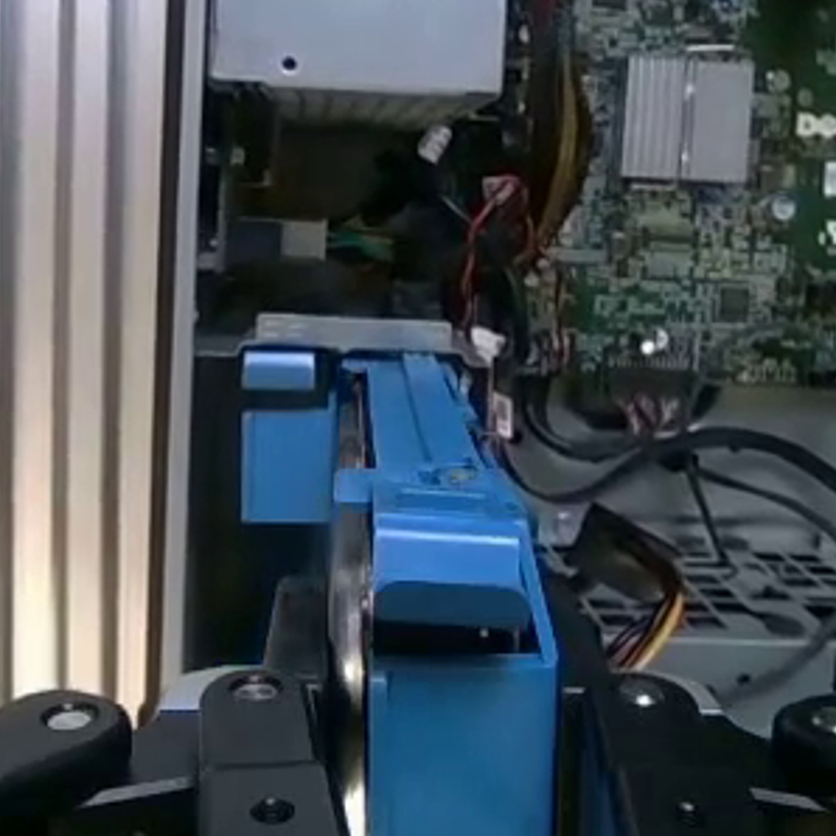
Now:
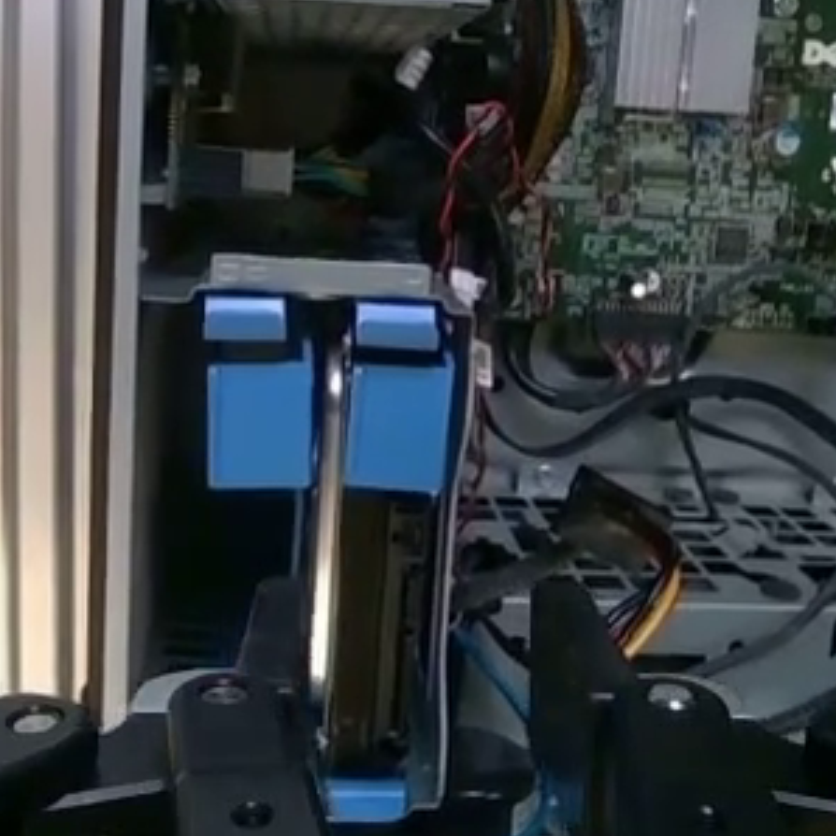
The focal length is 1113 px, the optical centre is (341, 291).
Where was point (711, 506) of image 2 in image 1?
[721, 552]
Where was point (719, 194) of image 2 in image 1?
[721, 257]
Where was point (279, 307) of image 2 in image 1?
[309, 359]
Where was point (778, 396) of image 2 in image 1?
[782, 447]
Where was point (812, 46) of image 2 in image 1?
[805, 119]
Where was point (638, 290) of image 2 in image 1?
[647, 347]
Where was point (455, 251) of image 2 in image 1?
[475, 310]
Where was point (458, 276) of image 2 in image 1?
[478, 333]
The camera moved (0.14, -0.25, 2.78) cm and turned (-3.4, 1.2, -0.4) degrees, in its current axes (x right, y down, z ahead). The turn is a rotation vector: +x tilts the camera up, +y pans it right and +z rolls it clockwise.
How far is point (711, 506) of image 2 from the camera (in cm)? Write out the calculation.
Same point in image 1: (721, 552)
Lens distortion: small
Corrected for the turn = (721, 552) rotated by (3.4, -1.2, 0.4) degrees = (689, 484)
Parallax in x = 689 - 711 = -22 px
Pixels from centre = 689 - 341 = 348 px
Depth = (focal length * move right - pixels from centre * move ahead) / parallax = (1113 * 0.14 - 348 * 2.78) / (-22) = (155.82 - 967.44) / (-22) = -811.62 / (-22) = 36.9 cm
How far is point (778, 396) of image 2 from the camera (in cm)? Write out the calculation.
Same point in image 1: (782, 447)
Lens distortion: small
Corrected for the turn = (782, 447) rotated by (3.4, -1.2, 0.4) degrees = (752, 382)
Parallax in x = 752 - 778 = -26 px
Pixels from centre = 752 - 341 = 411 px
Depth = (focal length * move right - pixels from centre * move ahead) / parallax = (1113 * 0.14 - 411 * 2.78) / (-26) = (155.82 - 1142.58) / (-26) = -986.76 / (-26) = 38.0 cm
